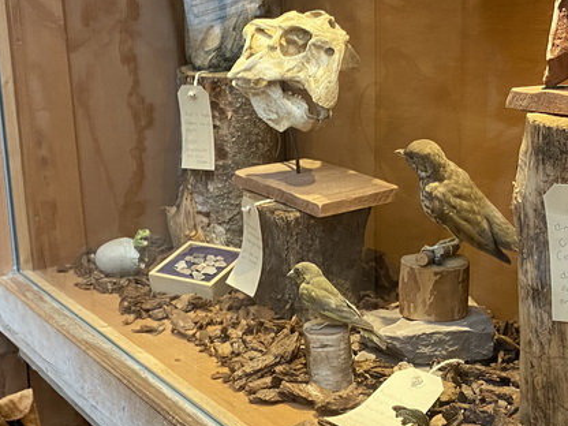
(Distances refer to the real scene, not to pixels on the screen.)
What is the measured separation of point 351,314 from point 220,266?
355mm

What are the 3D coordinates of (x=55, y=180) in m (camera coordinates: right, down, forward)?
(-0.41, -0.06, 1.77)

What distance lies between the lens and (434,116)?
143 centimetres

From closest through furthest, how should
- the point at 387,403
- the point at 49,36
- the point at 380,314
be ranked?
the point at 387,403
the point at 380,314
the point at 49,36

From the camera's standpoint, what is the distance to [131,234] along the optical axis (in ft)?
5.87

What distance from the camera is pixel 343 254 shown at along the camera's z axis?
153 centimetres

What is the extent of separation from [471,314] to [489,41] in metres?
0.36

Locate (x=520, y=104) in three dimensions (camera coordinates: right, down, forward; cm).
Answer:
(25, -12, 115)

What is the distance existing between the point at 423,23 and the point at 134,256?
65 cm

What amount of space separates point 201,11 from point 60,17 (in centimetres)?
24

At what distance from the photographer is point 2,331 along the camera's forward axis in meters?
1.79

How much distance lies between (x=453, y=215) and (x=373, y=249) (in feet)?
0.64

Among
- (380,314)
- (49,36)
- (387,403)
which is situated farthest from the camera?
(49,36)

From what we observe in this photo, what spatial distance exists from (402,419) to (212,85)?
77 cm

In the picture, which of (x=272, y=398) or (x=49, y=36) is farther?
(x=49, y=36)

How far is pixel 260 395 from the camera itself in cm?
128

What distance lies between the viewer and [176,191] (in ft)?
5.86

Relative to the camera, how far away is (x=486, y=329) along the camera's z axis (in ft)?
4.52

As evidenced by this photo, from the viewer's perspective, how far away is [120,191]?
5.90 ft

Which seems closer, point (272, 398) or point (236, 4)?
point (272, 398)

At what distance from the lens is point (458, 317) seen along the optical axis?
1400mm

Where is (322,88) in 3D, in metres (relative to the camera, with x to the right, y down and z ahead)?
(0.06, -0.19, 1.56)
